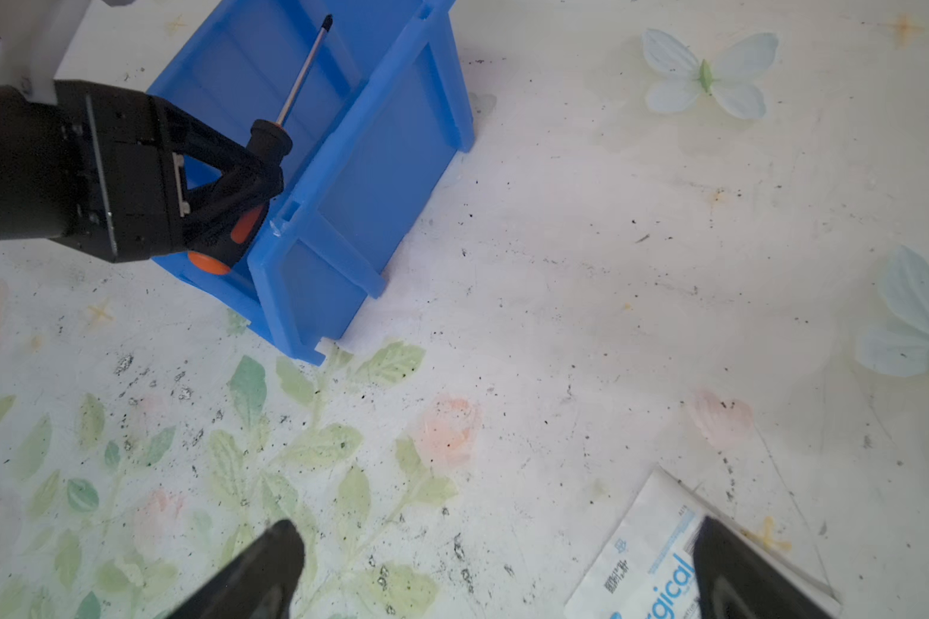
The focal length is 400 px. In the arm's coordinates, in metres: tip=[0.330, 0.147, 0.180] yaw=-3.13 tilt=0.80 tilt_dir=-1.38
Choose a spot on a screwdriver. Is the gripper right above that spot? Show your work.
Screwdriver: pixel (270, 142)
Where the gripper would land: (540, 482)
Gap right in the picture ≈ -0.158 m
Gap up in the picture ≈ 0.195 m
Picture right, in the arm's axes = (cos(yaw), sin(yaw)) = (cos(-3.13), sin(-3.13)) = (-1.000, -0.012)
Picture up, in the arm's axes = (-sin(yaw), cos(yaw)) = (0.012, -1.000)
Move = gap right * picture right + gap up * picture up = -0.158 * (-1.000, -0.012) + 0.195 * (0.012, -1.000) = (0.160, -0.193) m
Target = tip + move = (0.330, 0.147) + (0.160, -0.193) = (0.490, -0.046) m
Length of the move = sqrt(0.160^2 + (-0.193)^2) = 0.251 m
Lined up (within 0.02 m)? 0.251 >= 0.02, so no
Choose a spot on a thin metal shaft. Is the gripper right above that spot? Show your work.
Thin metal shaft: pixel (326, 27)
Where the gripper would land: (540, 482)
Gap right in the picture ≈ -0.140 m
Gap up in the picture ≈ 0.297 m
Picture right, in the arm's axes = (cos(yaw), sin(yaw)) = (cos(-3.13), sin(-3.13)) = (-1.000, -0.012)
Picture up, in the arm's axes = (-sin(yaw), cos(yaw)) = (0.012, -1.000)
Move = gap right * picture right + gap up * picture up = -0.140 * (-1.000, -0.012) + 0.297 * (0.012, -1.000) = (0.144, -0.295) m
Target = tip + move = (0.330, 0.147) + (0.144, -0.295) = (0.474, -0.148) m
Length of the move = sqrt(0.144^2 + (-0.295)^2) = 0.328 m
Lined up (within 0.02 m)? 0.328 >= 0.02, so no
